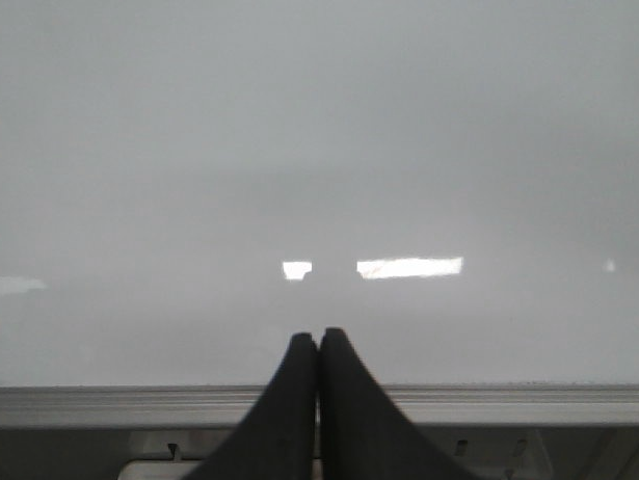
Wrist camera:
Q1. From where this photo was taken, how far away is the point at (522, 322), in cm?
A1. 25.7cm or so.

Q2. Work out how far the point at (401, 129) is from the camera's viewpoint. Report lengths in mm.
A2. 254mm from the camera.

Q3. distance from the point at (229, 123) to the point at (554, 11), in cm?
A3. ~17.1cm

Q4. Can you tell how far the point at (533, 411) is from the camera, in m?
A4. I'd say 0.257m.

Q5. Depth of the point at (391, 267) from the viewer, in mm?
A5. Looks like 256mm.

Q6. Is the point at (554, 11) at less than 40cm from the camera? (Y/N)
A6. Y

